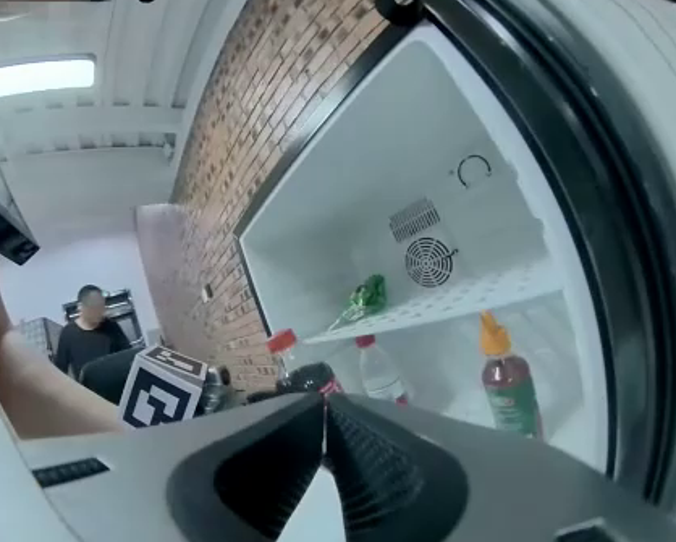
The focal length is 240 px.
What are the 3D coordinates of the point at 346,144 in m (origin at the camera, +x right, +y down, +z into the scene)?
(0.010, -0.127, 0.229)

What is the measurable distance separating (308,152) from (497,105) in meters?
0.168

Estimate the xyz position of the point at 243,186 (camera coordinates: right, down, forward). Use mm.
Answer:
(-417, -373, 1001)

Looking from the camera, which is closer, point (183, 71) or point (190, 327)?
point (183, 71)

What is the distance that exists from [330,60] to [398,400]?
0.829 meters

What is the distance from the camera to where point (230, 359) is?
1599 millimetres

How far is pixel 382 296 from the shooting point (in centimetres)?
38.9

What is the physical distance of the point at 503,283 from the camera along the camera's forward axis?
0.218 metres

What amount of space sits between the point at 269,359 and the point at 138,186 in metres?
1.885

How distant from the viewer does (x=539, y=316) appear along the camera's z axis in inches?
10.78

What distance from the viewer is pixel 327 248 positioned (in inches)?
18.87

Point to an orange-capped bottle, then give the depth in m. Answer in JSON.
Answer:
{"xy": [510, 382], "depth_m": 0.216}

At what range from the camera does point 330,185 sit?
11.86 inches

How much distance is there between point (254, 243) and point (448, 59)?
1.176 feet

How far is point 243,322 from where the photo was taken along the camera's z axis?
1290 millimetres

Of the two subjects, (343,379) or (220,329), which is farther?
(220,329)

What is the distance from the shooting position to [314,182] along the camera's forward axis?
0.924ft

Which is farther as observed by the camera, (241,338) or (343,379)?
(241,338)
